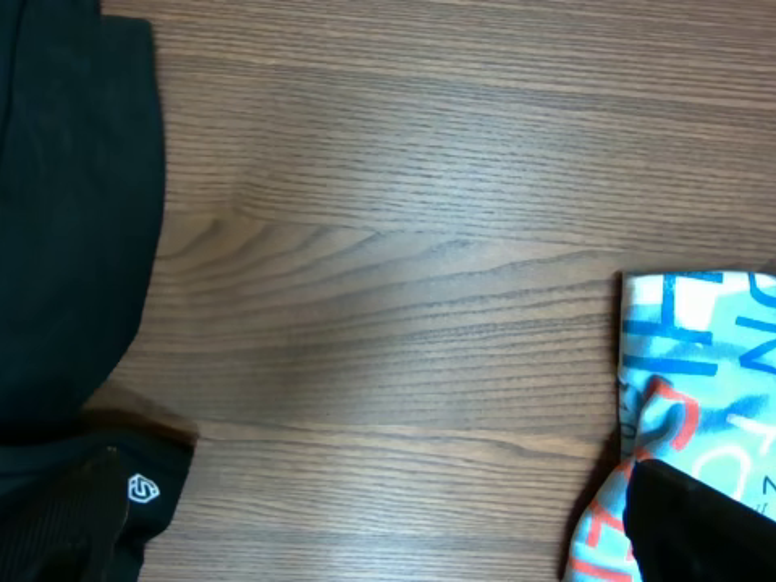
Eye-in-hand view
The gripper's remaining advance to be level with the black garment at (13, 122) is 222 mm.
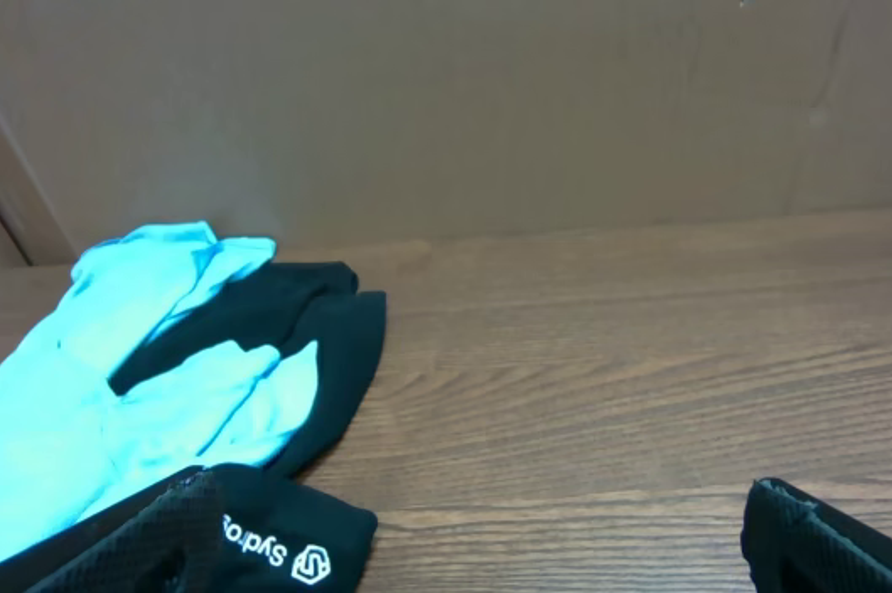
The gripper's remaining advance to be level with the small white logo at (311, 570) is 102 mm.
